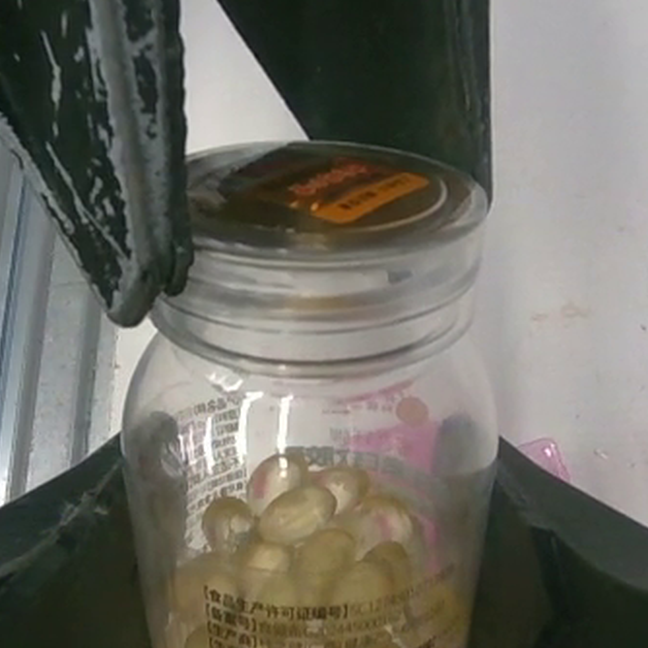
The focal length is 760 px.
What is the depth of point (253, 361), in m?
0.083
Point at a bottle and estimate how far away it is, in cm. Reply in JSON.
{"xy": [309, 423], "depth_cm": 8.5}
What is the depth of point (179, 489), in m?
0.091
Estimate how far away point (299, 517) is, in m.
0.086
